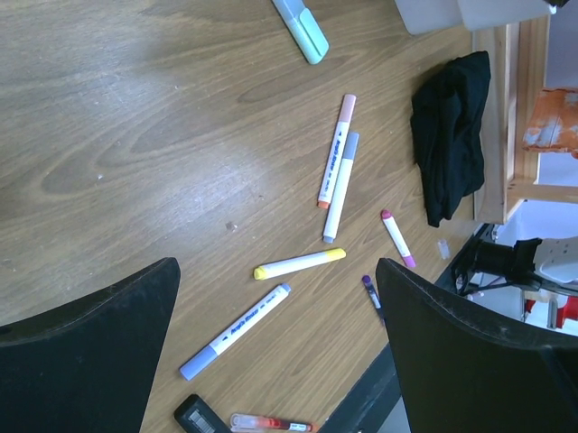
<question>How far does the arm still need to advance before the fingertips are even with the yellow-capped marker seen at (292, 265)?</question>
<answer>109 mm.</answer>
